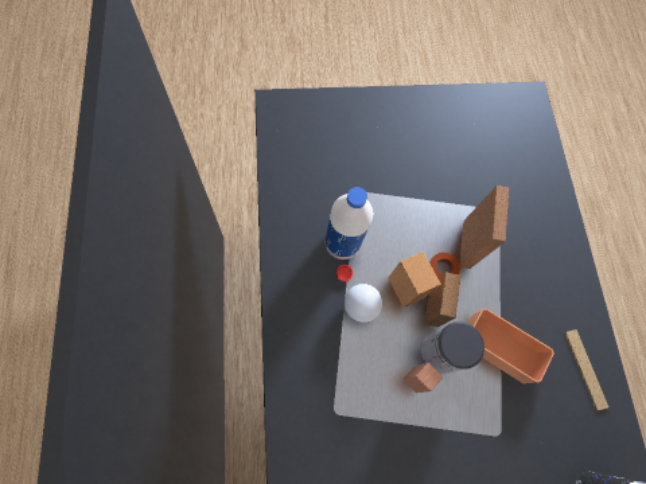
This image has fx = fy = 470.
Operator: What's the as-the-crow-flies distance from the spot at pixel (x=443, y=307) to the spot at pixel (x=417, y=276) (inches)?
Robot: 2.6 in
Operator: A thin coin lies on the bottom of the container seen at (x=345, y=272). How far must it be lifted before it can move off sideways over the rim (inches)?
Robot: 0.4 in
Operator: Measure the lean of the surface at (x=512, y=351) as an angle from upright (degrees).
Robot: 90°
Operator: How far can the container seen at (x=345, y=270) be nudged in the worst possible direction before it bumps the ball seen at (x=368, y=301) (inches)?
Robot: 0.9 in
